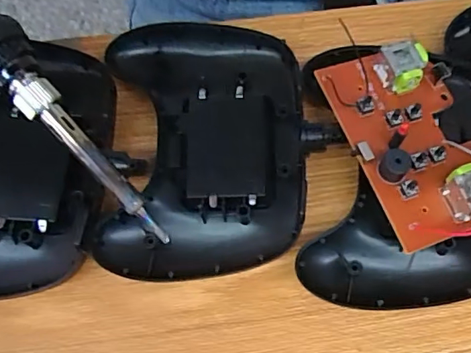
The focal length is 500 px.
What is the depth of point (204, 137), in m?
0.222
